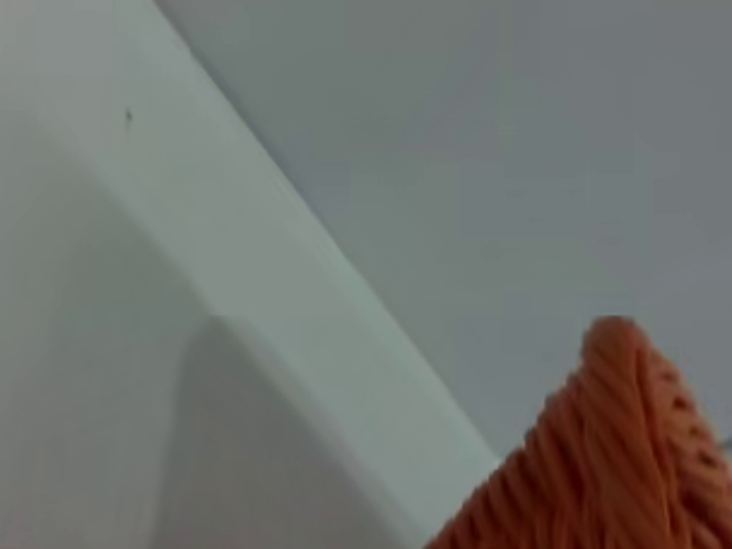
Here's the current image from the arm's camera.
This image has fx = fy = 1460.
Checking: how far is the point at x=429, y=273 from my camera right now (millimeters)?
About 437 mm

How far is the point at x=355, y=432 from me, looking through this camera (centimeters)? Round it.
About 39 cm

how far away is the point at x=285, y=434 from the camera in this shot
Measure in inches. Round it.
About 14 in

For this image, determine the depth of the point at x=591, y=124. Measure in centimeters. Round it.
About 40 cm

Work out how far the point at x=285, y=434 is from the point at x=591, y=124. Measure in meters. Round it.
About 0.12 m

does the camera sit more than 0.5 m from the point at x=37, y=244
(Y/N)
N

